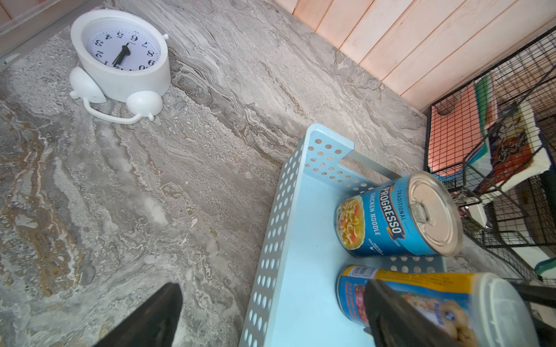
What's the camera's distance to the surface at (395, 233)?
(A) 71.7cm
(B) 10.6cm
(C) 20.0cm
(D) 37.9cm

(C)

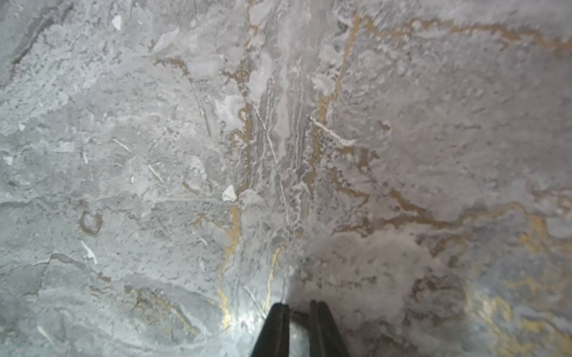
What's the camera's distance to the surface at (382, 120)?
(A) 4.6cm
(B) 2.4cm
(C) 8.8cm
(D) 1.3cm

(C)

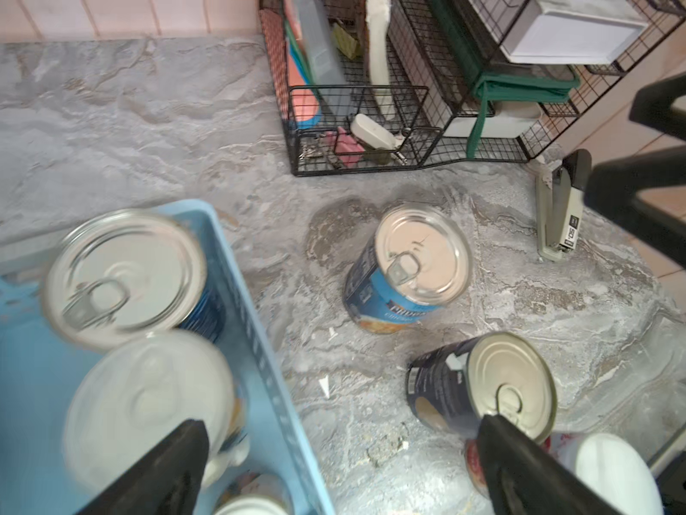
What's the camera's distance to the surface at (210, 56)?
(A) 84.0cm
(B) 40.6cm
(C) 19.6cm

(B)

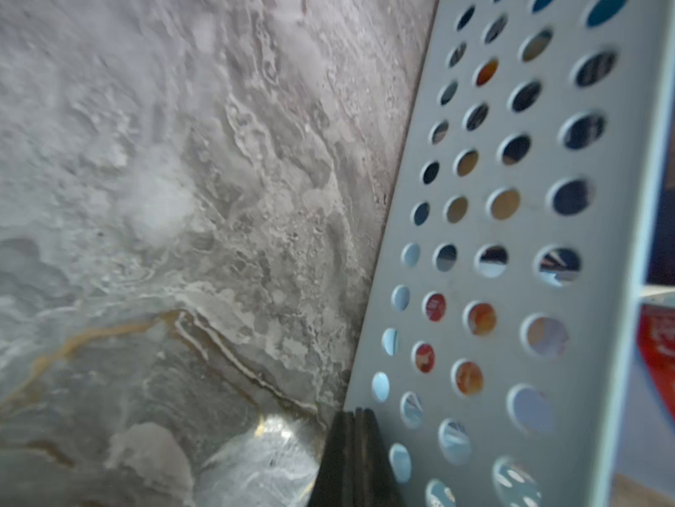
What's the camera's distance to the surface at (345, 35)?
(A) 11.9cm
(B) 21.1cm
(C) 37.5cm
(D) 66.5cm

(A)

